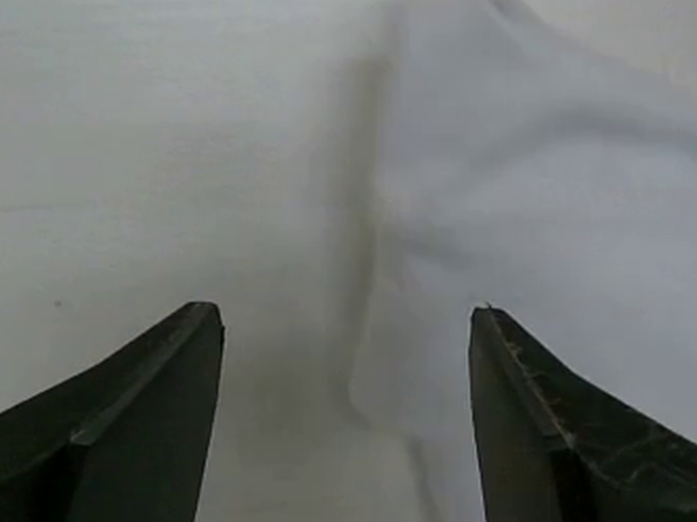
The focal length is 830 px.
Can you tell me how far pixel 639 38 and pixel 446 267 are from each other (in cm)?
8.9

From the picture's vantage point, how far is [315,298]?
0.247 m

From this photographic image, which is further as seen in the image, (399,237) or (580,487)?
(399,237)

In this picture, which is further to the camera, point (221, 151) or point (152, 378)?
point (221, 151)

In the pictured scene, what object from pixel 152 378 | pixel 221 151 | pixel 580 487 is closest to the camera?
pixel 580 487

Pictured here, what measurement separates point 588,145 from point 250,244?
105mm

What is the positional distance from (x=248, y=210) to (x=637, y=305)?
0.124 meters

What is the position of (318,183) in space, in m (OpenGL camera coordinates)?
(-0.009, 0.023, -0.241)

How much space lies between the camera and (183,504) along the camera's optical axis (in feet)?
0.408

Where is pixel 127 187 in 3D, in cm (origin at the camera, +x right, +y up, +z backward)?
(-6.3, 2.1, -23.6)

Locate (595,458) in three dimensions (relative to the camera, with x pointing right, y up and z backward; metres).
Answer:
(0.024, -0.019, -0.079)

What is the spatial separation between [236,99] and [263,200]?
30 mm

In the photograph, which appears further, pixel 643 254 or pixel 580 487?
pixel 643 254

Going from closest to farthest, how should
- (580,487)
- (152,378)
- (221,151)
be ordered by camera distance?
(580,487), (152,378), (221,151)

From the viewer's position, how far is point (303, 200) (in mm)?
241

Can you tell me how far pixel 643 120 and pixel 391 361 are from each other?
0.106 m

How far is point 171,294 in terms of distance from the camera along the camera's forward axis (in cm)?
24.3

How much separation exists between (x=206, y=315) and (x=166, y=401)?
2.5 cm

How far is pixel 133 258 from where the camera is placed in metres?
0.240

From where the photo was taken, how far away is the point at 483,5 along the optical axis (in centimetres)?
23.5

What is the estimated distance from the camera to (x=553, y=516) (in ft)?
0.259

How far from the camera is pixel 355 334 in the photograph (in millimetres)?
250

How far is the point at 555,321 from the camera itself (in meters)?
0.255
